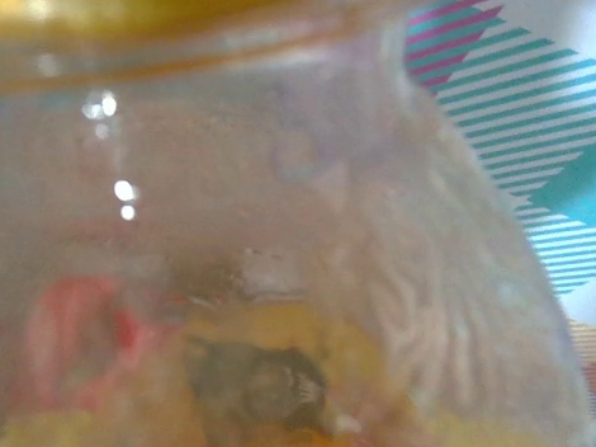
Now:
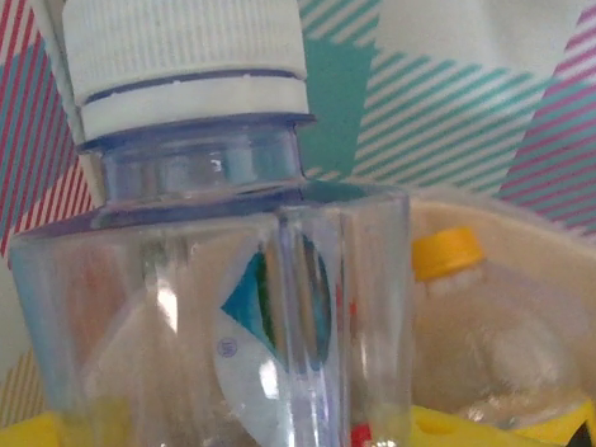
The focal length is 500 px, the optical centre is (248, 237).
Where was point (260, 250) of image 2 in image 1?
moved
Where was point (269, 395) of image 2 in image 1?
moved
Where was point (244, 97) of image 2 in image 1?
moved
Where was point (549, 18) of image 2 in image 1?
out of view
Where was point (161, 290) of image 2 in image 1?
moved
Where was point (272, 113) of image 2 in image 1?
moved
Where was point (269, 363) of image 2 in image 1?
moved
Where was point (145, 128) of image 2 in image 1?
moved
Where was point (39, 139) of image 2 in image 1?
out of view
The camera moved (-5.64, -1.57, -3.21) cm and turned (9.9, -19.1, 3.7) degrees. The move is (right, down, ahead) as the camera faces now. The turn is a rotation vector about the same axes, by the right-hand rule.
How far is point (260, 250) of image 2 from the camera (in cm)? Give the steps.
In image 1: it moved, so can't triangulate
Depth by eye ≈ 5.9 cm
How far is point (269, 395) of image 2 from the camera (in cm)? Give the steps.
In image 1: it moved, so can't triangulate
Depth by eye ≈ 6.1 cm
